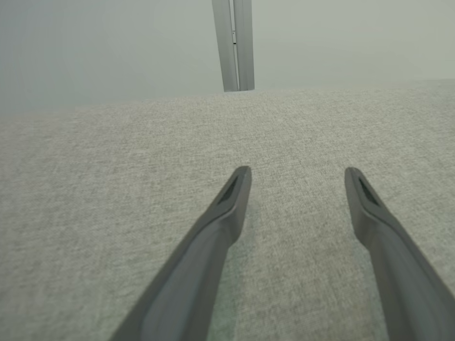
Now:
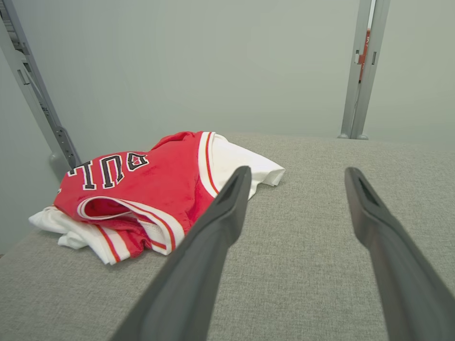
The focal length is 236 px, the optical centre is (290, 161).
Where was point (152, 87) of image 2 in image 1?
out of view
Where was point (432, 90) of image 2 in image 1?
[332, 13]
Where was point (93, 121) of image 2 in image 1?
out of view
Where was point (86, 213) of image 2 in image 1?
out of view
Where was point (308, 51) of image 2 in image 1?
out of view
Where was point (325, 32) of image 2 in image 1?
out of view
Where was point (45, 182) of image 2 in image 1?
out of view
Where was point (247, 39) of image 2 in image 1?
out of view
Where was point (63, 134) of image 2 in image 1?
out of view
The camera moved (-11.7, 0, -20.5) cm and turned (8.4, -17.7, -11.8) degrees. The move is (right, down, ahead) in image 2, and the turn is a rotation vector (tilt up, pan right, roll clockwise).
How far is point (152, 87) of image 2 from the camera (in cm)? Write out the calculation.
In image 1: out of view, so can't triangulate
Depth ≈ 72.7 cm
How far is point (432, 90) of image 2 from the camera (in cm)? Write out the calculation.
In image 1: (332, 13)
Lens distortion: small
Corrected for the turn = (332, 13) rotated by (-8.4, 17.7, 11.8) degrees = (436, 62)
Shift in y = 62 − 90 = -28 px
Pixels from centre = 62 − 161 = -99 px
Depth = (focal length × move down − pixels from centre × move ahead) ÷ shift = (236 × 0 − (-99) × (-20.5)) ÷ (-28) = (0 − 2029.5) ÷ (-28) = -2029.5 ÷ (-28) = 72.5 cm
